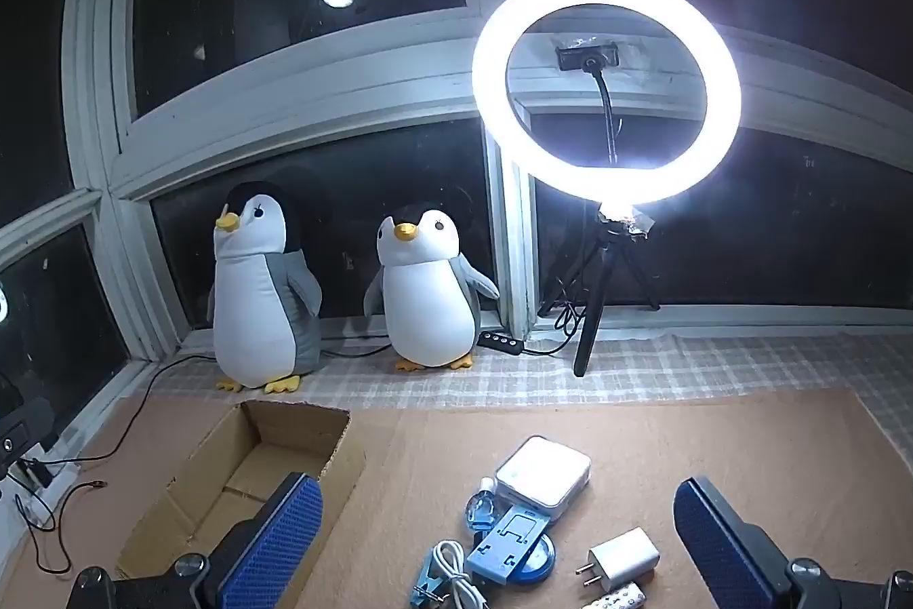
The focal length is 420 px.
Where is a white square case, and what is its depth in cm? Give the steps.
Location: (543, 477)
Endpoints: (505, 461), (579, 492)
Apparent size = √((579 − 505)² + (492 − 461)²) = 80 px
Physical size ≈ 7.4 cm
Depth = focal length × physical size / apparent size = 420 × 7.4 / 80 = 38.9 cm
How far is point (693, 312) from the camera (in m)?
0.612
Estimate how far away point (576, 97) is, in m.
0.426
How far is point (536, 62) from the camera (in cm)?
39.0
